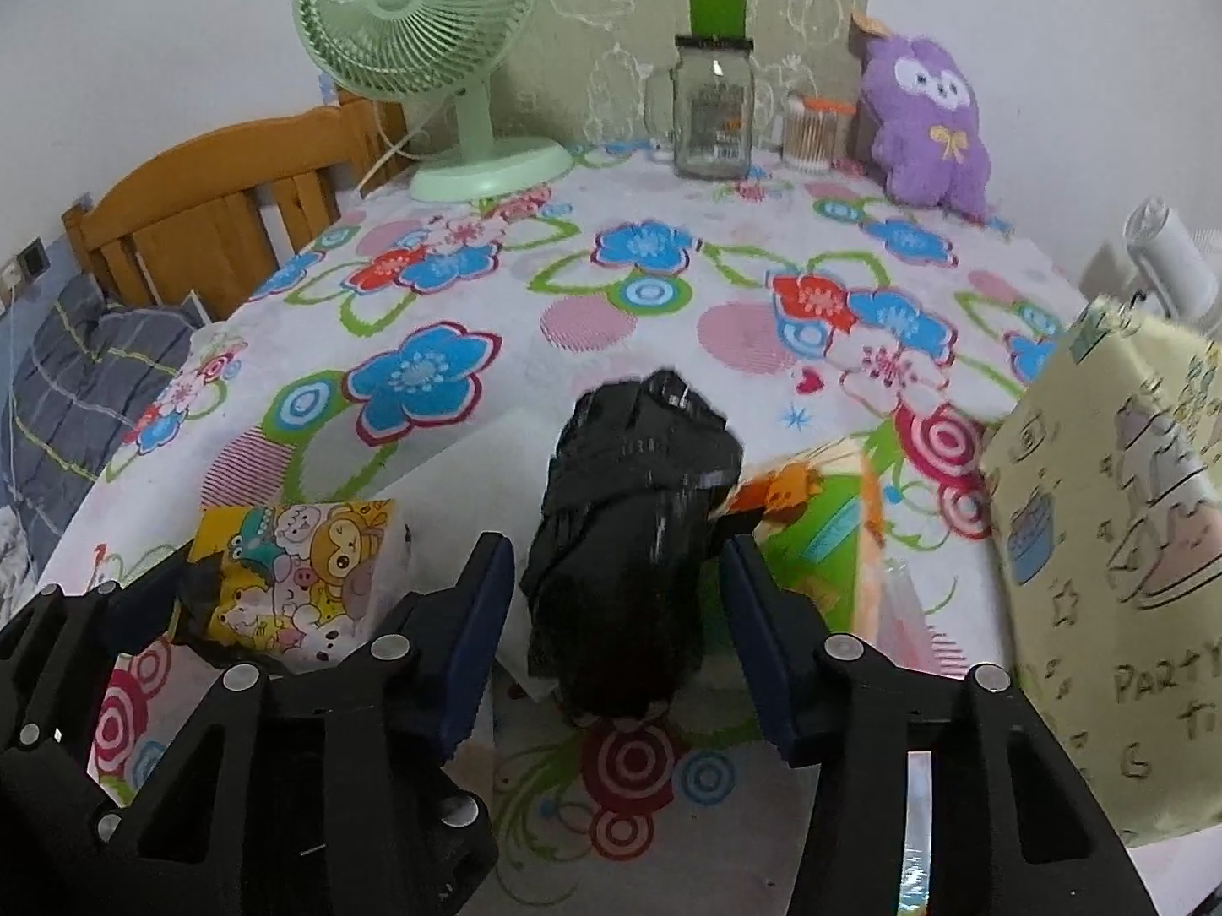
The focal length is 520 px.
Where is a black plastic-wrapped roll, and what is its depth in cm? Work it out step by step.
Location: (644, 460)
Opposite edges: (540, 524), (703, 557)
Size in the image = sqrt((703 - 540)**2 + (557 - 524)**2) = 166 px
Actual size ~ 4.1 cm
Distance from the camera = focal length * actual size / size in the image = 520 * 4.1 / 166 = 12.8 cm
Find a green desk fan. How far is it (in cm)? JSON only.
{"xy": [410, 2], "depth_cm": 27.7}
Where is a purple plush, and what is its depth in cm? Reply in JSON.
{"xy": [926, 143], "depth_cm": 38.2}
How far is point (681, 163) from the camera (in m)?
0.445
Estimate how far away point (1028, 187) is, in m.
0.487
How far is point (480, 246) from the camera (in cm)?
36.2
